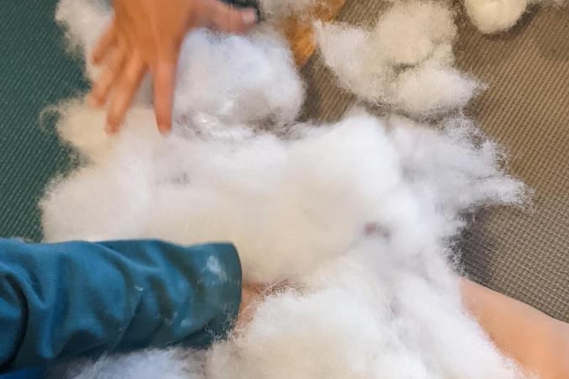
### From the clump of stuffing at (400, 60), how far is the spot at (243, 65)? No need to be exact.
13 centimetres

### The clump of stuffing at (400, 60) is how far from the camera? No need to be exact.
83 centimetres

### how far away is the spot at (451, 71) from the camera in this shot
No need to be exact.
83 centimetres

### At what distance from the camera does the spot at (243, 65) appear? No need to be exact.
80 centimetres

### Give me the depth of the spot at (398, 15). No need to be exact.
84 centimetres

